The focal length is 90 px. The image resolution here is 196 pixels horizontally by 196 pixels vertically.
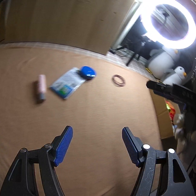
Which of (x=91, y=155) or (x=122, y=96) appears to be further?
(x=122, y=96)

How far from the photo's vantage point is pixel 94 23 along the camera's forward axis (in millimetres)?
279

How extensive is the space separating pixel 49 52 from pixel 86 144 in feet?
1.067

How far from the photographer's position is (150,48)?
470mm

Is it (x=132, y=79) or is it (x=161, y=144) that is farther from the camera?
(x=132, y=79)

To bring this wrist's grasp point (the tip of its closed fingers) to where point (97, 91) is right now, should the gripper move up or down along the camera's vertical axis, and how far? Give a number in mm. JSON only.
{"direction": "up", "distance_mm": 59}

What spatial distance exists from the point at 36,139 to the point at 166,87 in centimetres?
26.8

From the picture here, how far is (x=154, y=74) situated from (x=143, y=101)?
0.307 metres

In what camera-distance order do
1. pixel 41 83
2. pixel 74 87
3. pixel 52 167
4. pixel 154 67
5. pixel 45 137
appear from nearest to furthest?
1. pixel 52 167
2. pixel 45 137
3. pixel 41 83
4. pixel 74 87
5. pixel 154 67

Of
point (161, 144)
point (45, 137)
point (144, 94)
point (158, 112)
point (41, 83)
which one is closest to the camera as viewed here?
point (45, 137)

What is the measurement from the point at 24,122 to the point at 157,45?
0.720 meters

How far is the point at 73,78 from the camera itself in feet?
0.813

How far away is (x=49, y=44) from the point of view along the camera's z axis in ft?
1.004

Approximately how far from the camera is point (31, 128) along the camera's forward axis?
152 millimetres

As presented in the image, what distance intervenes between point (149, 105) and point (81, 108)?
271 millimetres

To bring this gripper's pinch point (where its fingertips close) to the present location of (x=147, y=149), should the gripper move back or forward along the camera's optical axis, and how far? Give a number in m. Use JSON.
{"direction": "back", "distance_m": 0.064}

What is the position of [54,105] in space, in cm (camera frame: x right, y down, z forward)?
(-10.0, 1.6, 19.9)

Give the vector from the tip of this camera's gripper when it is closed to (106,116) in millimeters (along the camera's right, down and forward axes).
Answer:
(23, 8, 107)

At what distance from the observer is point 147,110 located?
1.045 feet

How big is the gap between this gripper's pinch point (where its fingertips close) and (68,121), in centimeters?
9.1

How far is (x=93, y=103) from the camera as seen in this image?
0.796ft

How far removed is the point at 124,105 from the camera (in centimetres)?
28.2

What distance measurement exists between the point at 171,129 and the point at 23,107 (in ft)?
1.468

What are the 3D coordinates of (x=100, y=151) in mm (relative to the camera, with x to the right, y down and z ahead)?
(6, 120, 184)

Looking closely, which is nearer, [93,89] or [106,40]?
[93,89]

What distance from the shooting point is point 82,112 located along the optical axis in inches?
8.58

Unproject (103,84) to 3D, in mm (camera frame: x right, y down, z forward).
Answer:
(16, -41, 290)
